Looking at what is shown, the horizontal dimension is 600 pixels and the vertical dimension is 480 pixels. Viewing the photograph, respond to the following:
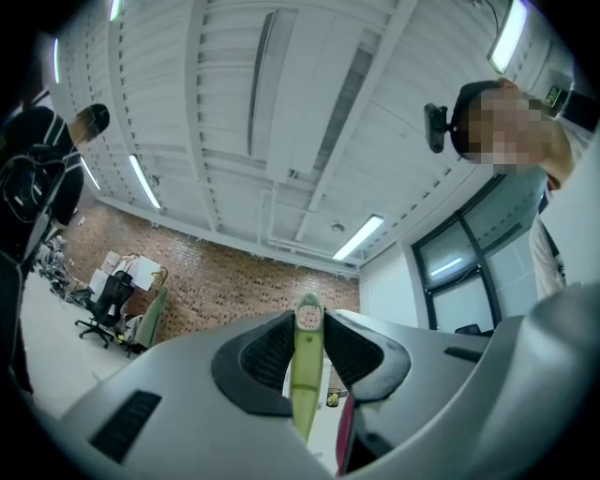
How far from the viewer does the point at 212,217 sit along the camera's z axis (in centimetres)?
248.3

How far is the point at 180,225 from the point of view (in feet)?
8.32

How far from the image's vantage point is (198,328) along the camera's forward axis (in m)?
1.75

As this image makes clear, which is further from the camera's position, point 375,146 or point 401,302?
point 401,302

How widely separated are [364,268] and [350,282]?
17.90 inches

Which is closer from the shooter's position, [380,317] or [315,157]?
[315,157]

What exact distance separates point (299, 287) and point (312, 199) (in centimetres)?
169.7

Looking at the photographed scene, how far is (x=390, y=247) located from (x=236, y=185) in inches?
113.30

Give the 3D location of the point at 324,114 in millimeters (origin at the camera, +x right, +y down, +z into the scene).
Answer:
(158, -1043, 938)

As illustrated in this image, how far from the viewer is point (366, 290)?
2.79 meters

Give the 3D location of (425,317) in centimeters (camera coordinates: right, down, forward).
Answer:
(166.3, 107.0, 147.9)

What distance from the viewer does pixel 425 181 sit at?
150.6 centimetres

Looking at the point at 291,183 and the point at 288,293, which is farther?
the point at 288,293

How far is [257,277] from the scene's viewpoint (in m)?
2.54

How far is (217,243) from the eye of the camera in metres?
2.65

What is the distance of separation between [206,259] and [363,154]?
10.093 ft

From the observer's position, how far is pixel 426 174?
1432mm
